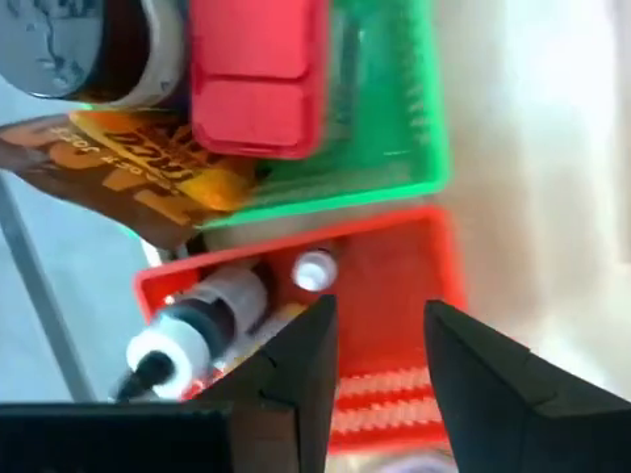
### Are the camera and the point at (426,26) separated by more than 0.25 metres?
No.

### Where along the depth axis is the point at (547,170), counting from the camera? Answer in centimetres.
20.7 centimetres.

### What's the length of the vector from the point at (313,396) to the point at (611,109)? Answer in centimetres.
20.7 centimetres.

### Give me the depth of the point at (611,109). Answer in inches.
7.6 inches.

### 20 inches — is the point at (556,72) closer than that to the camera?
Yes.

